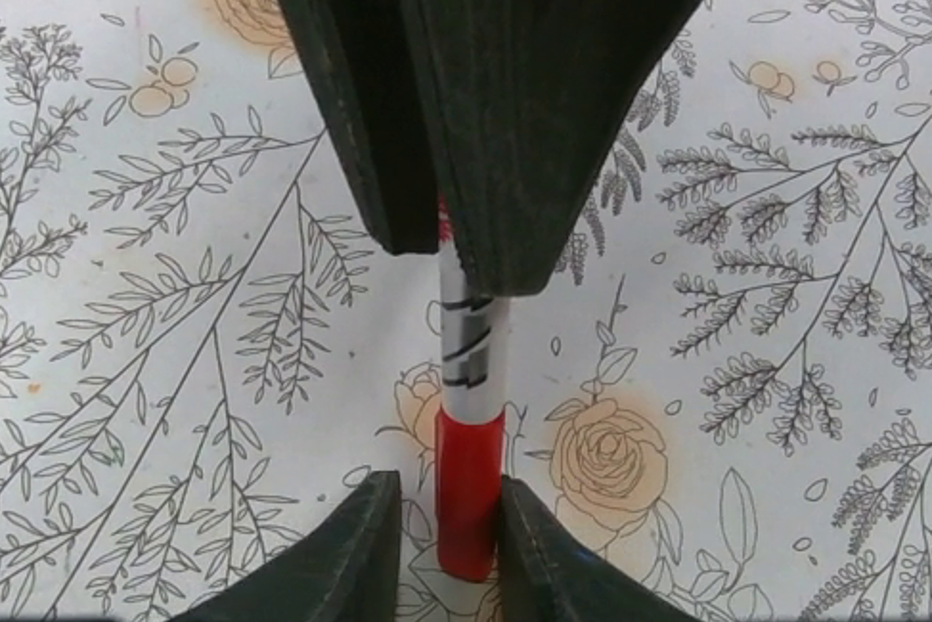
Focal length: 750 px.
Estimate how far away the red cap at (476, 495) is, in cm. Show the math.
Real span ≈ 1.1 cm
Endpoints: (437, 495), (500, 495)
Apparent span = 500 − 437 = 63 px
Distance from the camera = focal length × real span / apparent span = 750 × 1.1 / 63 = 13.1 cm
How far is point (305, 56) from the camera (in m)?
0.080
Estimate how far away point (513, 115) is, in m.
0.072
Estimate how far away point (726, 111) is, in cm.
19.7
